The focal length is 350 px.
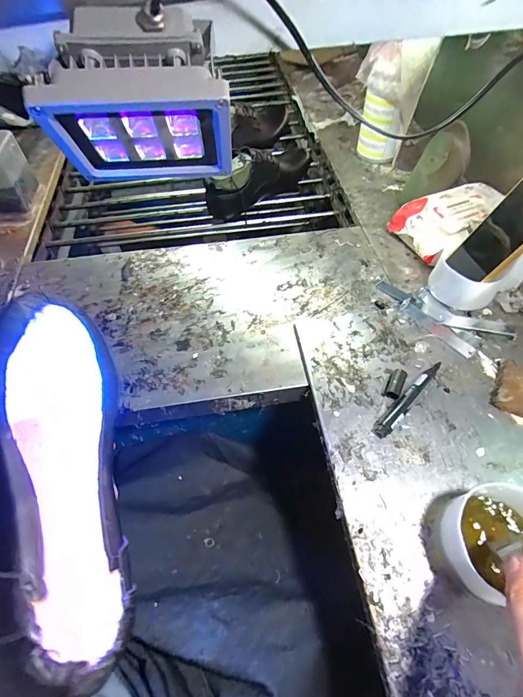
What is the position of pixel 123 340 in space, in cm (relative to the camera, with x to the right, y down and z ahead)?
(-19.4, -1.2, 49.7)

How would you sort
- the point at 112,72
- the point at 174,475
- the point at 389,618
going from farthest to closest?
1. the point at 174,475
2. the point at 389,618
3. the point at 112,72

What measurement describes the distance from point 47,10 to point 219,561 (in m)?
0.580

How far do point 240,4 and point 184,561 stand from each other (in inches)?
22.95

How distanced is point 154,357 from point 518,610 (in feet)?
1.388

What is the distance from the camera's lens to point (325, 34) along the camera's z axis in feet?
0.894

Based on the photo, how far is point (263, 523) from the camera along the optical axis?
1.793ft

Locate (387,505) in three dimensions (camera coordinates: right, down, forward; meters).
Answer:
(0.129, 0.161, 0.363)

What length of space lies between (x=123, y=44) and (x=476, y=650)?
0.518 m

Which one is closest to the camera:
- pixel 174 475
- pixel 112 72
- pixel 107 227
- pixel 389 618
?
pixel 112 72

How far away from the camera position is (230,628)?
0.395 meters

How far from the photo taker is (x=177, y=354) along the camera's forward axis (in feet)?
1.574

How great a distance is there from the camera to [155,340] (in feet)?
1.622

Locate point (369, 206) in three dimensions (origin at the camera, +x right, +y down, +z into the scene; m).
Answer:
(0.201, -0.264, 0.660)

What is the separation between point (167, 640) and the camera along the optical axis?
1.238ft

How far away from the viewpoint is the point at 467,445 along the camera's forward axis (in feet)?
1.289

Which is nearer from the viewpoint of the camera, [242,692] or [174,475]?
[242,692]

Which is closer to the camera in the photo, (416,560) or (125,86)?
(125,86)

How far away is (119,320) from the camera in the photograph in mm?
517

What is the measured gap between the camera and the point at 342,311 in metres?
0.510

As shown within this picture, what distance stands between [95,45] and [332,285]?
40.1cm

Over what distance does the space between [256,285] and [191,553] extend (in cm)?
39.2
